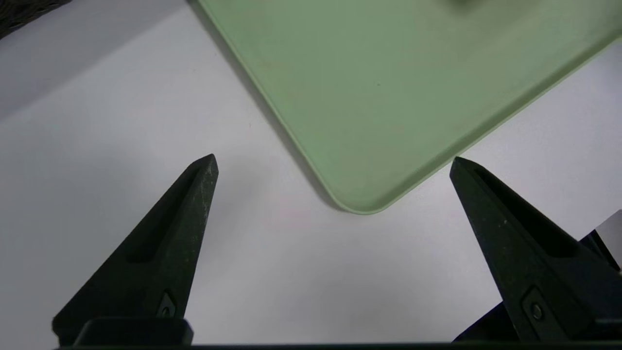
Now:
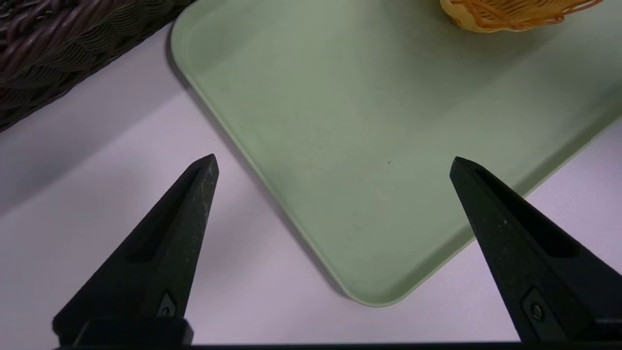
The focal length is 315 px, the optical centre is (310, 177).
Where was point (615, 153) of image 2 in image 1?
[589, 92]
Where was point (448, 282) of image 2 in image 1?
[427, 200]
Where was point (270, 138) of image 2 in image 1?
[269, 56]
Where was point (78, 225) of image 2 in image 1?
[87, 128]
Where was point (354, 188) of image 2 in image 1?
[346, 108]
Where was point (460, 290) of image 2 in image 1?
[438, 208]
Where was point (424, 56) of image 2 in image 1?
out of view
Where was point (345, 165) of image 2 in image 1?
[338, 85]
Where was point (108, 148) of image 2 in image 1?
[115, 56]
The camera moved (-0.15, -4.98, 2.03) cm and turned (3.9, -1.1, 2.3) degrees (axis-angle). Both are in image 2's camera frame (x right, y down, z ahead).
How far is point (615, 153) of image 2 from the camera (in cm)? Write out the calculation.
Match in image 1: (589, 92)
Lens distortion: small
Without the rotation = (589, 92) rotated by (-3.9, 1.1, -2.3) degrees = (592, 102)
Parallax in y = 102 - 153 = -51 px
Pixels from centre = 102 - 177 = -75 px
Depth = (focal length · move down - pixels from centre · move ahead) / parallax = (315 · (-4.98) - (-75) · 2.03) / (-51) = (-1568.7 - (-152.25)) / (-51) = -1416.45 / (-51) = 27.8 cm
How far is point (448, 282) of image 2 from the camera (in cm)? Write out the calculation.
Match in image 1: (427, 200)
Lens distortion: small
Without the rotation = (427, 200) rotated by (-3.9, 1.1, -2.3) degrees = (436, 217)
Parallax in y = 217 - 282 = -65 px
Pixels from centre = 217 - 177 = 40 px
Depth = (focal length · move down - pixels from centre · move ahead) / parallax = (315 · (-4.98) - 40 · 2.03) / (-65) = (-1568.7 - 81.2) / (-65) = -1649.9 / (-65) = 25.4 cm
